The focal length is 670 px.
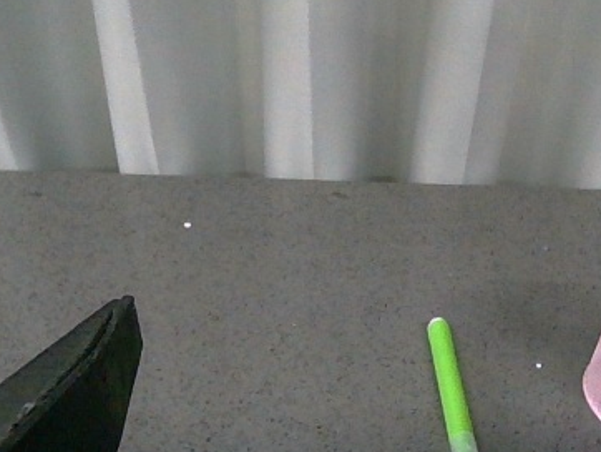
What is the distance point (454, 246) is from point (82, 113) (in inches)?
15.35

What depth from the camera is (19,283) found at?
0.524 metres

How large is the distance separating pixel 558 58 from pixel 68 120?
48.8 centimetres

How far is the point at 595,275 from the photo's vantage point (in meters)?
0.536

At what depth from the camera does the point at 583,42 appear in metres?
0.597

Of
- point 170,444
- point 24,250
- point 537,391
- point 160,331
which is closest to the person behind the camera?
point 170,444

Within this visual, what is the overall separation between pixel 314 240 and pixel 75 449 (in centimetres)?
49.0

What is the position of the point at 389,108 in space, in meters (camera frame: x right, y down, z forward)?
(0.088, -0.115, 0.643)

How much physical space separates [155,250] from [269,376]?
16.9 cm

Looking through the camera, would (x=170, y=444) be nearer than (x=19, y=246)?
Yes

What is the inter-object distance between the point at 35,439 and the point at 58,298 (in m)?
0.462

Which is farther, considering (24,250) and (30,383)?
(24,250)

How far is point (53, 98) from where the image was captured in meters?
0.660

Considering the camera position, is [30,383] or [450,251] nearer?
[30,383]

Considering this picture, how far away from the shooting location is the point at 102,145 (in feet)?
2.260

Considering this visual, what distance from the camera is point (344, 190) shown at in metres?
0.641

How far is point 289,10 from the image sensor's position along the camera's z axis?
54.9 cm

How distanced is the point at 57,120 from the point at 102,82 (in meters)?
0.080

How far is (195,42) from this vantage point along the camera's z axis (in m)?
0.604

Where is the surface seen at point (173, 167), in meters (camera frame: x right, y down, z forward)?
(-0.123, -0.058, 0.655)

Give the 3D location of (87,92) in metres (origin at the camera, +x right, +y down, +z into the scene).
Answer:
(-0.209, -0.132, 0.656)

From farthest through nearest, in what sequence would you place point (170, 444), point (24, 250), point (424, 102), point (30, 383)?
point (424, 102), point (24, 250), point (170, 444), point (30, 383)

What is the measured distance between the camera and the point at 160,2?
0.558 m
